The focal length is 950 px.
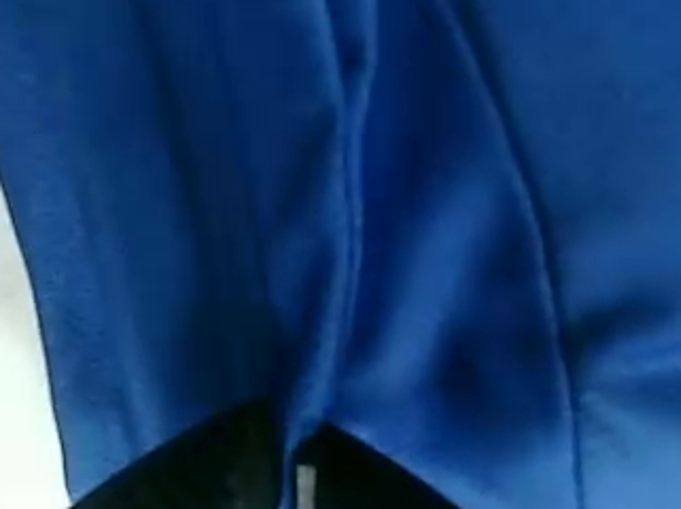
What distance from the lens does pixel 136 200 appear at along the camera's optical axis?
4.70 inches

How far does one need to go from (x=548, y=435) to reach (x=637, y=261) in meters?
0.027

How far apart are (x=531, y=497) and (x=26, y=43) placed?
0.282 ft

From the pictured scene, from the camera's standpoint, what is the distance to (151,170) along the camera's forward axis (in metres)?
0.117

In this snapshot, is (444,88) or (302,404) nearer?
(444,88)

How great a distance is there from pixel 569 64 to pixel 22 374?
8.6 cm

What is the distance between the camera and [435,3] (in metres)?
0.101

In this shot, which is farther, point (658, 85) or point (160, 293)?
point (160, 293)

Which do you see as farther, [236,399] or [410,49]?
[236,399]

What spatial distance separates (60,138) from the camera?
0.117 m

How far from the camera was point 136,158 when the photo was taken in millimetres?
117

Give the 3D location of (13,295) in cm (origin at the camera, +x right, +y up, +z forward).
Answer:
(-4.5, -0.6, 13.0)

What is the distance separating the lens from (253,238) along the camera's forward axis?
11.8 cm

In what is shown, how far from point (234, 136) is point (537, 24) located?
3.6 cm

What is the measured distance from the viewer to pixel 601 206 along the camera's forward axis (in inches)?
4.27

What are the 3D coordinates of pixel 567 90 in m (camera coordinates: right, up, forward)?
(0.024, 0.017, 0.103)

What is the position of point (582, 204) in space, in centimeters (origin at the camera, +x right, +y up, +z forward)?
(2.7, 0.6, 10.9)

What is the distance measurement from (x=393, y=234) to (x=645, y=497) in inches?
1.95

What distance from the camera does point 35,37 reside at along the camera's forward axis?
0.362ft

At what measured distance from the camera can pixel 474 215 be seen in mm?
113
